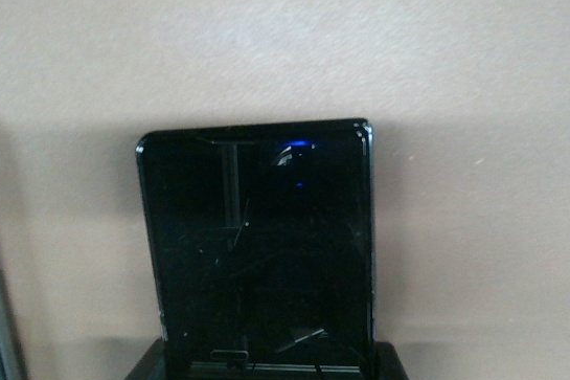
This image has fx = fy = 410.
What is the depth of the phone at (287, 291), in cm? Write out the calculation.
Real span: about 6.9 cm
Edges: (158, 299), (373, 287)
Span in the image = sqrt((373 - 158)^2 + (299 - 287)^2) = 215 px
Depth = focal length * real span / span in the image = 410 * 6.9 / 215 = 13.2 cm
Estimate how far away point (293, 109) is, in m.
0.128
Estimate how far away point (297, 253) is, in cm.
12.3
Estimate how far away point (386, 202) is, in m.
0.135
